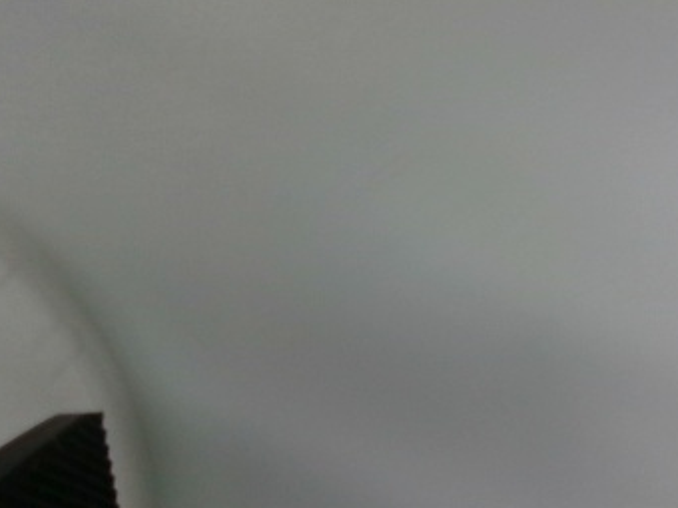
In the real scene, the spot at <481, 405> and the spot at <156, 118> are separated by 0.097 m, point to point.
Relative to the camera, the spot at <481, 405> sits at a depth of 0.204 m.
As the crow flies, the spot at <272, 30> to the spot at <619, 293> is 0.098 m.
